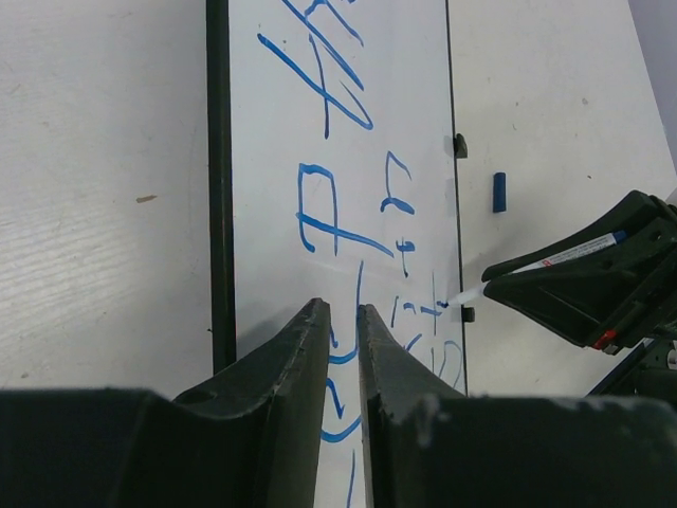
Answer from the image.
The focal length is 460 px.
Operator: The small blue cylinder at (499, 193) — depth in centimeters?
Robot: approximately 45.8 cm
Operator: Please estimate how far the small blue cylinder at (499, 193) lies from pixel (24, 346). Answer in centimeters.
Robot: approximately 40.9 cm
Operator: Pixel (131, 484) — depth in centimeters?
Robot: approximately 3.2 cm
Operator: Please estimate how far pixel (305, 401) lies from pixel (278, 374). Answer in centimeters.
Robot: approximately 1.1 cm
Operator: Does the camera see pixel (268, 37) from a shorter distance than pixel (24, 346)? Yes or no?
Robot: yes
